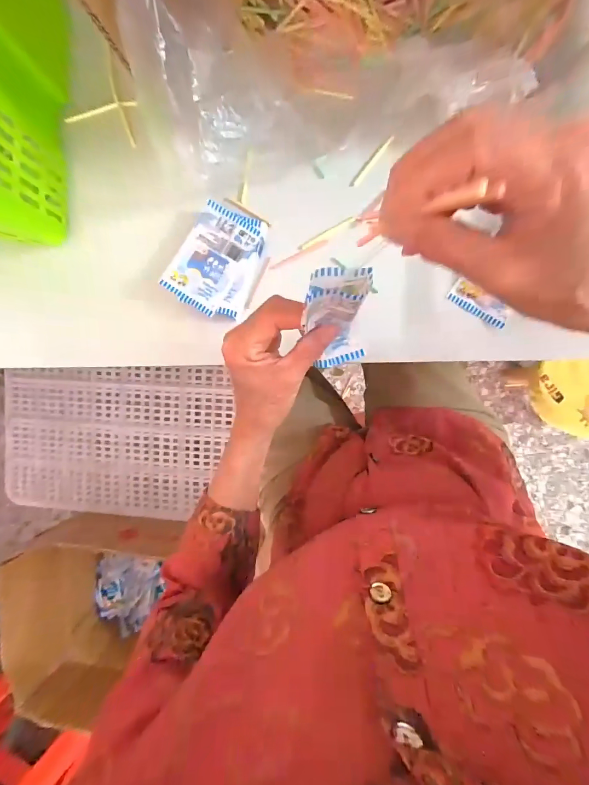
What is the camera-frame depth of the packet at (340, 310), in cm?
26.7
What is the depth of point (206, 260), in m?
0.374
